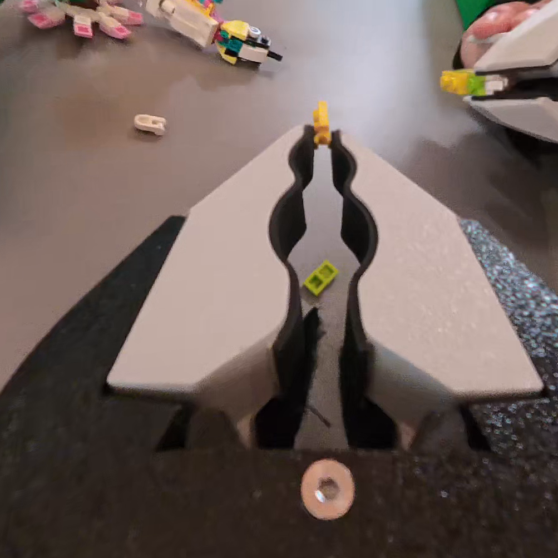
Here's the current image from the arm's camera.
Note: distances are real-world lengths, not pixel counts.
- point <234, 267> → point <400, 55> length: 31 cm.
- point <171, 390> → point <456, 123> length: 29 cm.
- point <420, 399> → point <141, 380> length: 4 cm.
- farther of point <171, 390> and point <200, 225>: Point <200, 225>.
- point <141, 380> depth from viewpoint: 7 cm.
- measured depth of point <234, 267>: 9 cm.
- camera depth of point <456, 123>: 29 cm.
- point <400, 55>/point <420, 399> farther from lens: Point <400, 55>.
